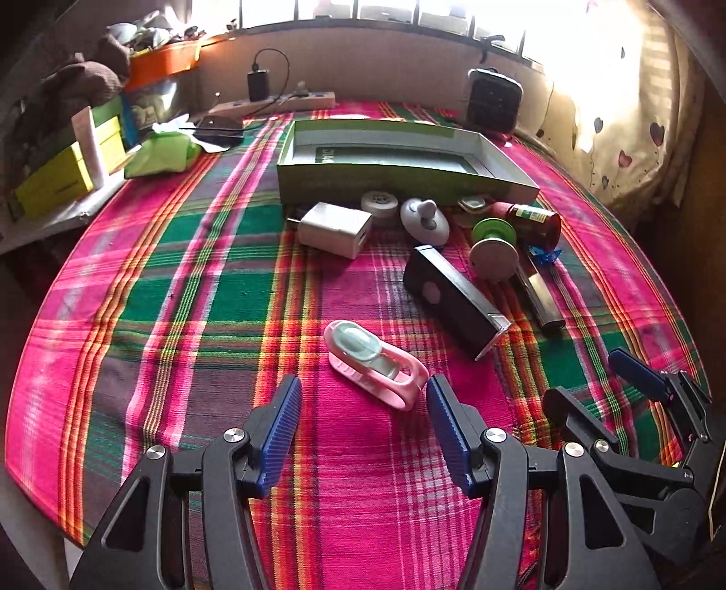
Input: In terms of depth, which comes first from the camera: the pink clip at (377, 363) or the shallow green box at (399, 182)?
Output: The pink clip, it seems.
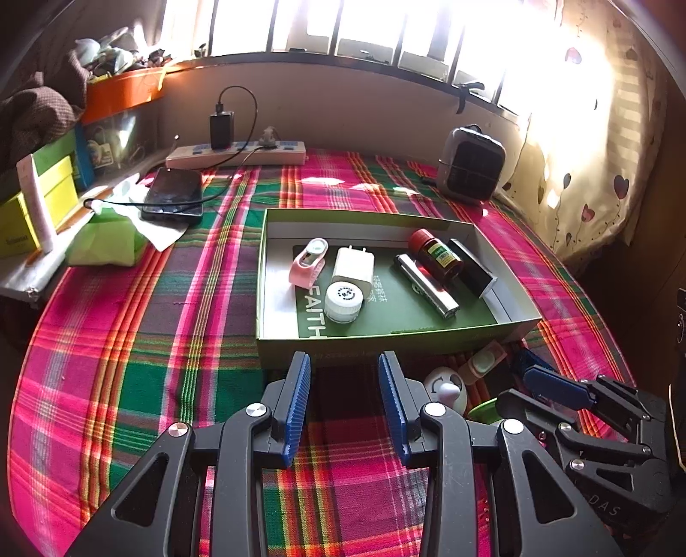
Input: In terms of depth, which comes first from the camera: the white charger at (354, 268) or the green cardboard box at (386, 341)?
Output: The green cardboard box, it seems.
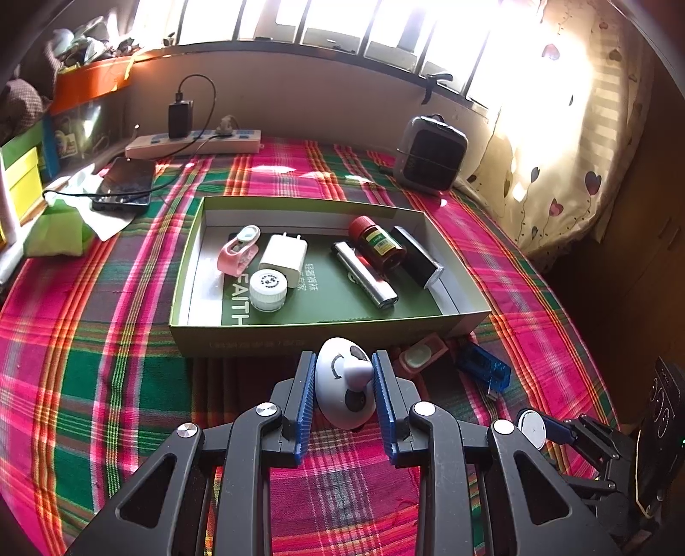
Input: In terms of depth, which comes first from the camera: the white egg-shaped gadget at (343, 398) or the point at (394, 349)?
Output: The white egg-shaped gadget at (343, 398), it seems.
